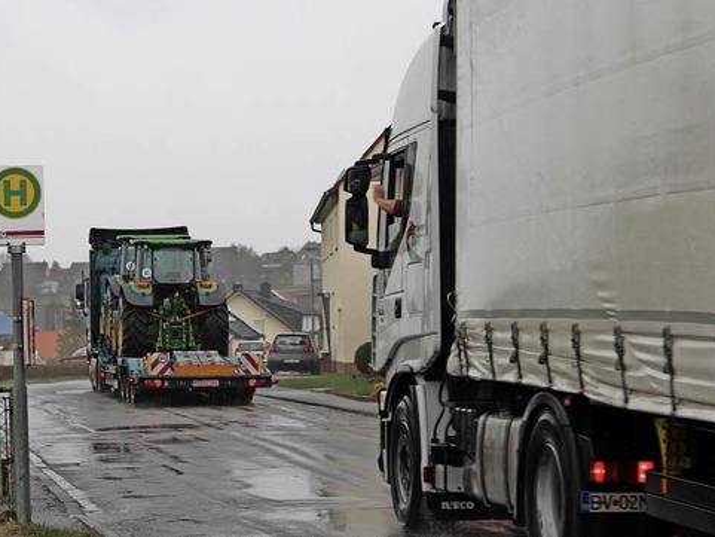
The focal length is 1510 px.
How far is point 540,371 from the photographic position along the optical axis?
8700 millimetres

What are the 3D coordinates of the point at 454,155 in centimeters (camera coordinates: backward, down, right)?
(-1100, -82, 70)

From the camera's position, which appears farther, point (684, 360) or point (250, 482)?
point (250, 482)

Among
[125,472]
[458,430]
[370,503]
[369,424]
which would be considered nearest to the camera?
[458,430]

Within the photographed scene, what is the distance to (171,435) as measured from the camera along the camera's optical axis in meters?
22.6

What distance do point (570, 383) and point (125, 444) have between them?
13592mm

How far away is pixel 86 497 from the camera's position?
14.3m

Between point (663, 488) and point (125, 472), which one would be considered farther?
point (125, 472)

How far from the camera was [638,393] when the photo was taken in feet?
23.9

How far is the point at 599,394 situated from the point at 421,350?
3468mm

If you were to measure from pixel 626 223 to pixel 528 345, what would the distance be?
5.33 feet

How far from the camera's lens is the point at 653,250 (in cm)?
716

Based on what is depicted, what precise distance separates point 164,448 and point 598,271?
12.9m

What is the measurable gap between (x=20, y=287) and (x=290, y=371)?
49.0 metres

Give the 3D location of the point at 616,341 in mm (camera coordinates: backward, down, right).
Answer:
(-7604, 367, 1302)

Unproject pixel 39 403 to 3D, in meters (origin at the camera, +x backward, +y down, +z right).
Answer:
(-33.69, 3.02, -7.11)

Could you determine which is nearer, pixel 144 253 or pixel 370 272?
pixel 144 253

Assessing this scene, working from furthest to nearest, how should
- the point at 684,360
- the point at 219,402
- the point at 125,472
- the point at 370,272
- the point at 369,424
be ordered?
the point at 370,272 → the point at 219,402 → the point at 369,424 → the point at 125,472 → the point at 684,360

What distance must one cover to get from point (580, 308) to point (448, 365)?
2534 millimetres

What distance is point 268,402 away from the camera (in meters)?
33.6

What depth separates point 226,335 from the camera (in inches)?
1311

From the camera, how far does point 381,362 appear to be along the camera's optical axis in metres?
12.3

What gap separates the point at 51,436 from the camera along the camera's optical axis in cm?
2314
